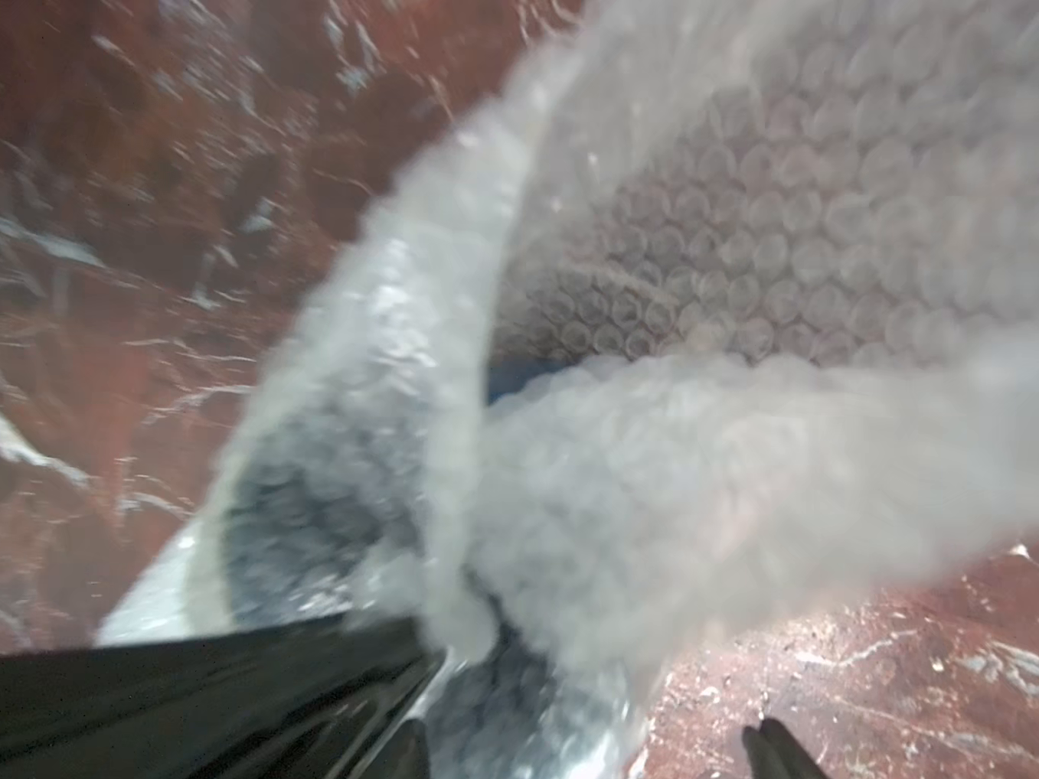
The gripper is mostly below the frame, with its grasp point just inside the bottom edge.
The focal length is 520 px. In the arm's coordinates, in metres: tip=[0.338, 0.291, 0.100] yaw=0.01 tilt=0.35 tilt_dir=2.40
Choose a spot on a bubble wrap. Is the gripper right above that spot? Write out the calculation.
Bubble wrap: pixel (898, 250)
Going straight down, the gripper lands at: (657, 549)
Offset right in the picture ≈ 0.062 m
Offset up in the picture ≈ 0.090 m
Picture right, in the arm's axes = (cos(yaw), sin(yaw)) = (cos(0.01), sin(0.01)) = (1.000, 0.010)
Picture up, in the arm's axes = (-sin(yaw), cos(yaw)) = (-0.010, 1.000)
Move = offset right × picture right + offset up × picture up = 0.062 × (1.000, 0.010) + 0.090 × (-0.010, 1.000) = (0.061, 0.091) m
New position = tip + move = (0.338, 0.291) + (0.061, 0.091) = (0.399, 0.382) m
Distance to move = √(0.061² + 0.091²) = 0.110 m
Lined up (within 0.02 m)? 0.110 ≥ 0.02, so no
